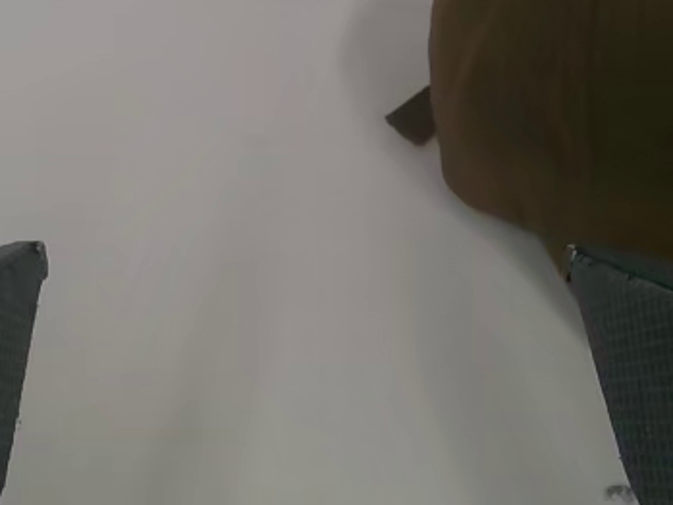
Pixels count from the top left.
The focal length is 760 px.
Prompt: What's the camera depth reading for the cap at (662, 74)? Write numbers in words.
Response: Twenty-two centimetres.

Prompt: I need to know: is the point at (463, 263) over 60 centimetres from the camera? Reply YES or NO.
Response: NO.

Prompt: How far off is the point at (511, 286) from whoever took this picture? Write numbers in words.
Response: Twenty-seven centimetres.

Prompt: Which is closer to where the photo was taken from, the point at (660, 276) or the point at (483, 20)?
Response: The point at (660, 276).

Prompt: Find the depth of the point at (457, 282). Write numbers in words.
Response: Twenty-seven centimetres.

